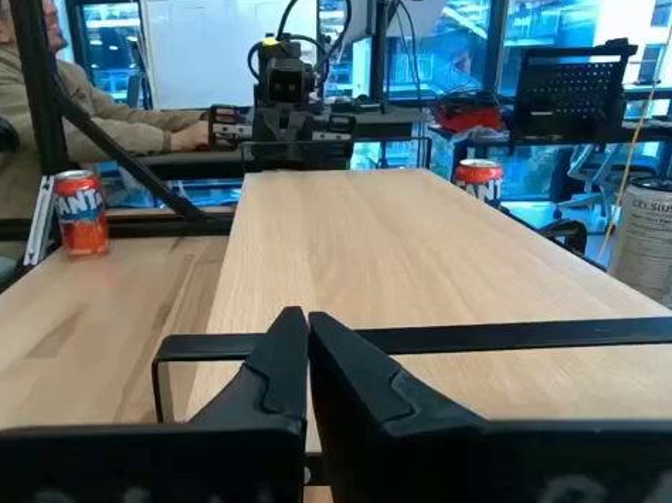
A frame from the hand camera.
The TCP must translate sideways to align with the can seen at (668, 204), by 28.7 centimetres right.
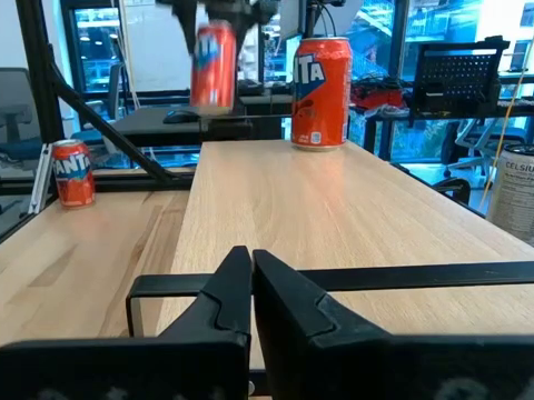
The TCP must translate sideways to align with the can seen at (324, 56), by 9.6 centimetres right.
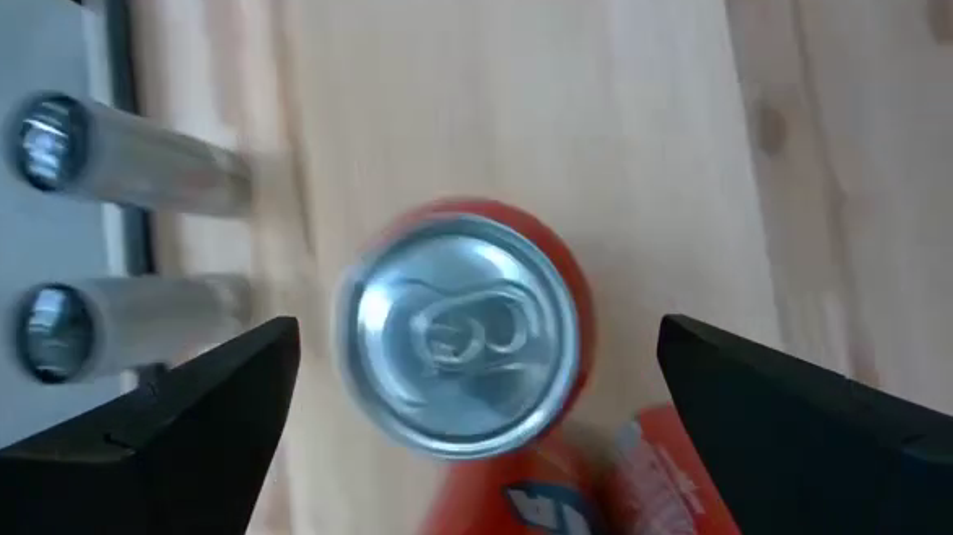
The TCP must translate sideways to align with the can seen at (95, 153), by 19.0 centimetres left.
